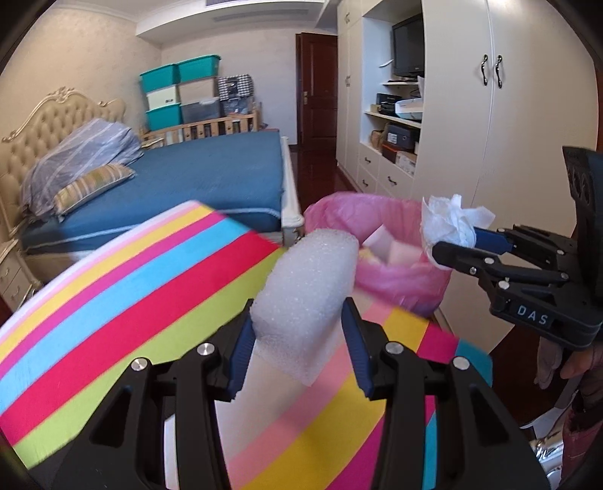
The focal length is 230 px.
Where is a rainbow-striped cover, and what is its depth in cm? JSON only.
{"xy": [153, 291], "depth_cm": 24.8}
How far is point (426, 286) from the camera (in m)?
0.250
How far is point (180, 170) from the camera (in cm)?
108.3
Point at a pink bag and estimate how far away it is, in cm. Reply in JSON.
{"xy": [415, 288], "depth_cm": 24.9}
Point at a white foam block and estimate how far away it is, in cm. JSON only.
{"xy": [296, 312], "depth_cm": 9.7}
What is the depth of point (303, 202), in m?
2.174
